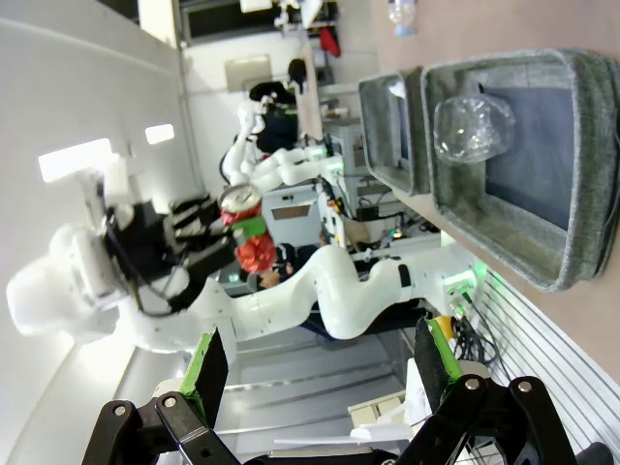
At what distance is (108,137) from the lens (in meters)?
2.725

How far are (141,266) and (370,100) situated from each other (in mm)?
641

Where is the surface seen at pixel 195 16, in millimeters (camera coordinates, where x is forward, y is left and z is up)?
(4992, 1951, 3869)

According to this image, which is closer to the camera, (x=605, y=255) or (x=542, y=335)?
(x=605, y=255)

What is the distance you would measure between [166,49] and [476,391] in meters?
5.754

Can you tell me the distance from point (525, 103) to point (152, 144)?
4.147m

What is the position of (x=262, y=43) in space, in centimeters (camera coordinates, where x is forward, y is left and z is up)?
(515.4, 77.1, 327.5)

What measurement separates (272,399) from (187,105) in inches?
187.96

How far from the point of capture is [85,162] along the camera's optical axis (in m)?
2.299

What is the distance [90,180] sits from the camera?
2.275 metres

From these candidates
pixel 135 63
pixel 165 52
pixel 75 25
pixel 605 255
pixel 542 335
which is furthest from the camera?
pixel 165 52

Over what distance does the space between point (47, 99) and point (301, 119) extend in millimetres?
1888

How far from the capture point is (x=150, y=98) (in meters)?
3.828

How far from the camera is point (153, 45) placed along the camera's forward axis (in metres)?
3.954

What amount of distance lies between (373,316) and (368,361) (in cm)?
374.7

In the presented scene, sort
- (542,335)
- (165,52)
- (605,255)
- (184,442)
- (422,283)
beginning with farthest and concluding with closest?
1. (165,52)
2. (422,283)
3. (542,335)
4. (605,255)
5. (184,442)

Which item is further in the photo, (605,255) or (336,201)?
(336,201)

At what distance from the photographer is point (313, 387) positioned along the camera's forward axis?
3889 millimetres

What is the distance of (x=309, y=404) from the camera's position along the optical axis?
367.4cm

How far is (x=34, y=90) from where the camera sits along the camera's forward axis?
1.654 metres

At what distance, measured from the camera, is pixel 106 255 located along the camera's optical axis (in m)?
0.328

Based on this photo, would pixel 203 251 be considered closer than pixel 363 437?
Yes

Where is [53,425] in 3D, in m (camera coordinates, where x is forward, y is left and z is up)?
(1.414, 1.432, -1.027)
